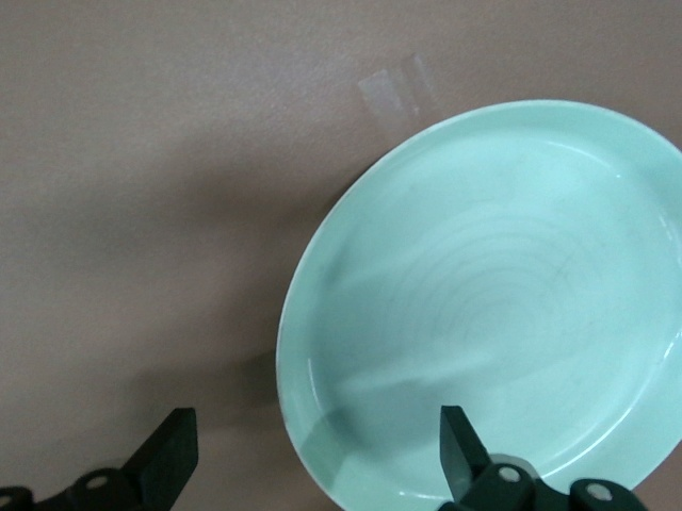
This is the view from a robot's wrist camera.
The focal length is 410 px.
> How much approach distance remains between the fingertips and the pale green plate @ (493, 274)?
The pale green plate @ (493, 274): 0.006 m.
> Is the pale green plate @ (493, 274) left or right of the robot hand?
Pretty sure it's right.
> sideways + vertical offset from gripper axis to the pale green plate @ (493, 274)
It's 0.070 m to the right and 0.056 m up.
